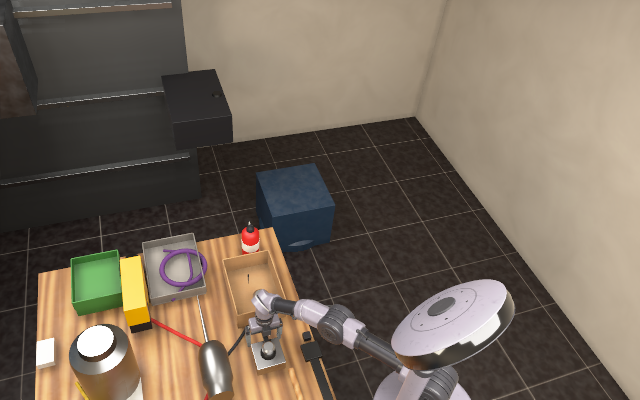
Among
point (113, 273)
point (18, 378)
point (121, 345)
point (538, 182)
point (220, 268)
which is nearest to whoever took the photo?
point (121, 345)

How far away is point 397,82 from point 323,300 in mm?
1981

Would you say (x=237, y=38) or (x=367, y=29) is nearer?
(x=237, y=38)

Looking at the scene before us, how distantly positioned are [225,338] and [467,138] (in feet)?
8.255

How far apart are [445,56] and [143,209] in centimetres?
247.0

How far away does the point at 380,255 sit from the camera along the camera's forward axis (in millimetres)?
3355

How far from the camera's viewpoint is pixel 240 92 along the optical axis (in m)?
3.709

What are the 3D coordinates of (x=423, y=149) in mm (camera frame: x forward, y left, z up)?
(4171, -843, 412)

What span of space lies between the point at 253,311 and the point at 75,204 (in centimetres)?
183.6

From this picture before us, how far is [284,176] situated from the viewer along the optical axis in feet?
10.741

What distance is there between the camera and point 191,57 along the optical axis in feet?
11.119

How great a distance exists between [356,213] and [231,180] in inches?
36.93

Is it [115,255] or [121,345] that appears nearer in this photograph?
[121,345]

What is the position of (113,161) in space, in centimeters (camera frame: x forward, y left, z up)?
(310.9, 125.4, 23.4)

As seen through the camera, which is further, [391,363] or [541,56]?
[541,56]

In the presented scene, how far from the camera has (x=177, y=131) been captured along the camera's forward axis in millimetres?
2582

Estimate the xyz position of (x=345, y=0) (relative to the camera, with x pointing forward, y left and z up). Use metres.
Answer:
(3.471, -0.173, 1.353)

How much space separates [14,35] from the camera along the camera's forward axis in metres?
2.259

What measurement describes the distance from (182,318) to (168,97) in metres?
1.211

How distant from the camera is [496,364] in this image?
2.880 m

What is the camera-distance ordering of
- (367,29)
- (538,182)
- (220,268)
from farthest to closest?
(367,29) > (538,182) > (220,268)

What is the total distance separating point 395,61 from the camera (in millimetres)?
3983

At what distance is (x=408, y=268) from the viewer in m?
3.300
